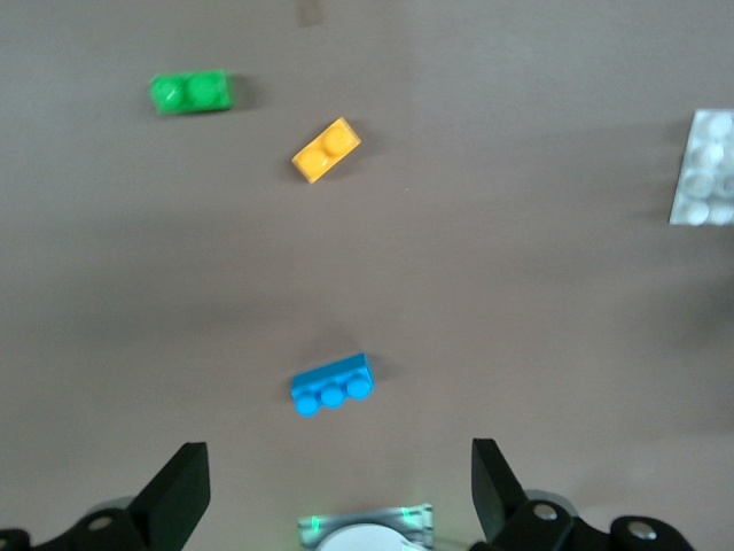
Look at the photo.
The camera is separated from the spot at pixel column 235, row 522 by 24.9 inches.
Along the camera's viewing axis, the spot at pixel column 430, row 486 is 25.3 inches out.
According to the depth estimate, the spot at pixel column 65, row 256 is 19.0 inches from the camera.
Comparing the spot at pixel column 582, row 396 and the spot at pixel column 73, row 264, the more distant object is the spot at pixel column 582, row 396.
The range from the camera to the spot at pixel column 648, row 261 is 21.7 inches.
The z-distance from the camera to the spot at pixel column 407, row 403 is 23.2 inches.
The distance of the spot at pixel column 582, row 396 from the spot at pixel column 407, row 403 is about 9.6 inches.
